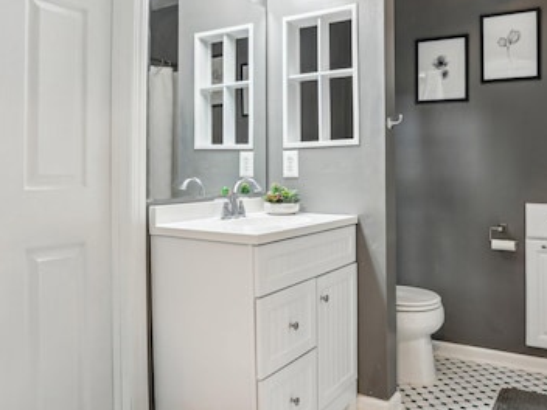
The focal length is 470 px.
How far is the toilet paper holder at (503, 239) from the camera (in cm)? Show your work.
Edges: (489, 241), (517, 241)
Real size ~ 15.9 cm
Size in pixels = 517 - 489 = 28 px
Depth = focal length * real size / size in pixels = 470 * 15.9 / 28 = 266.9 cm
